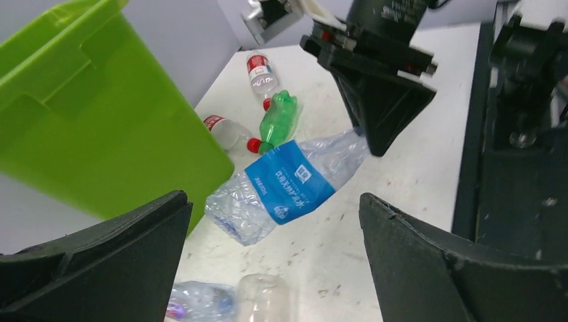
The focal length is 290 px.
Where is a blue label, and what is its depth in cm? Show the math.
Position in the image: (293, 187)
Edge pixels: (263, 202), (311, 165)
Span in pixels = √((311 − 263)² + (202 − 165)²) = 61 px
Real span ≈ 5.8 cm
Depth = focal length × real span ÷ span in pixels = 290 × 5.8 ÷ 61 = 27.6 cm
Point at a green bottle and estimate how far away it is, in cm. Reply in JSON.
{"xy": [278, 123], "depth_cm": 61.0}
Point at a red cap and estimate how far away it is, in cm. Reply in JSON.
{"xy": [253, 144], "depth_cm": 60.4}
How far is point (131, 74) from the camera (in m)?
0.412
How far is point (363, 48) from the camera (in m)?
0.210
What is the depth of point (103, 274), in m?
0.079
